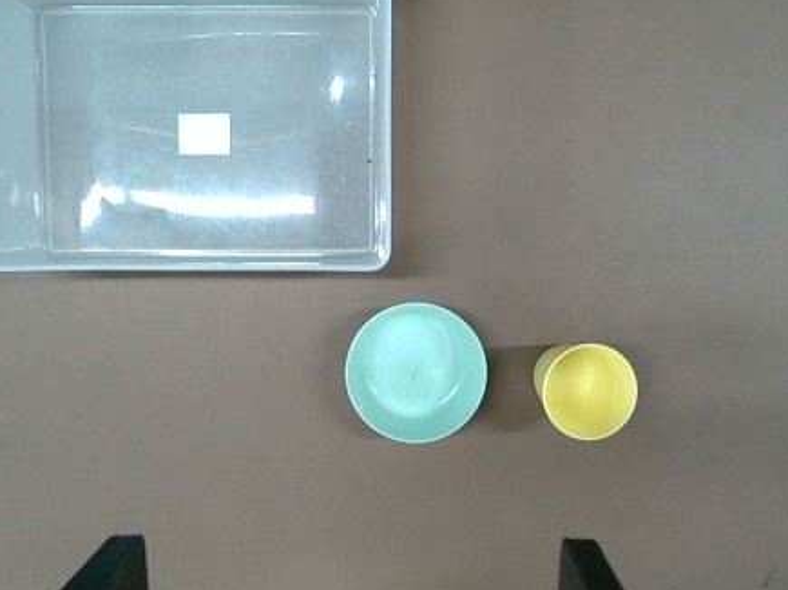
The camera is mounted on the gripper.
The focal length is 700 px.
1. Along the camera's axes, how far is it from the cup at <586, 384> to the green bowl at <417, 366> in each of left/right, up/down and forward/back?
a: right: 144 millimeters, up: 13 millimeters and forward: 33 millimeters
b: left: 144 millimeters, up: 13 millimeters and forward: 33 millimeters
b
2. Quick check: is the green bowl at <417, 366> more than 80 millimeters wide?
a: Yes
b: No
a
